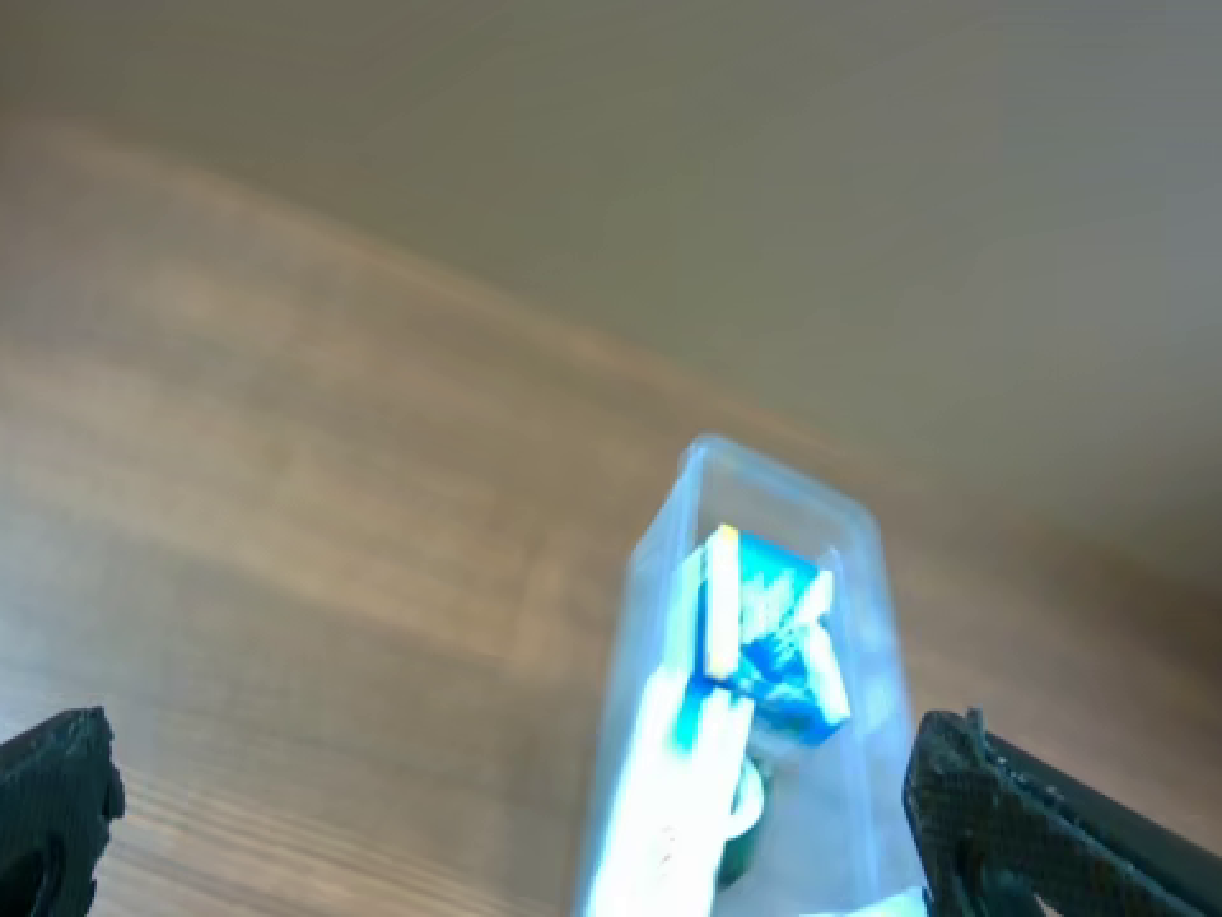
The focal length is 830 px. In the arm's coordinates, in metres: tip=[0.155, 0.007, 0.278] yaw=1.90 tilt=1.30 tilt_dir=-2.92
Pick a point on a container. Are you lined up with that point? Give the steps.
Container: pixel (833, 852)
Going straight down, the gripper lands: below the picture
Gap right in the picture ≈ 0.283 m
Gap up in the picture ≈ 0.129 m
Picture right, in the arm's axes = (cos(yaw), sin(yaw)) = (cos(1.90), sin(1.90)) = (-0.323, 0.946)
Picture up, in the arm's axes = (-sin(yaw), cos(yaw)) = (-0.946, -0.323)
Move = gap right × picture right + gap up × picture up = 0.283 × (-0.323, 0.946) + 0.129 × (-0.946, -0.323) = (-0.213, 0.226) m
Target = tip + move = (0.155, 0.007) + (-0.213, 0.226) = (-0.058, 0.233) m
Length of the move = √((-0.213)² + 0.226²) = 0.311 m
Lined up (within 0.02 m)? 0.311 ≥ 0.02, so no
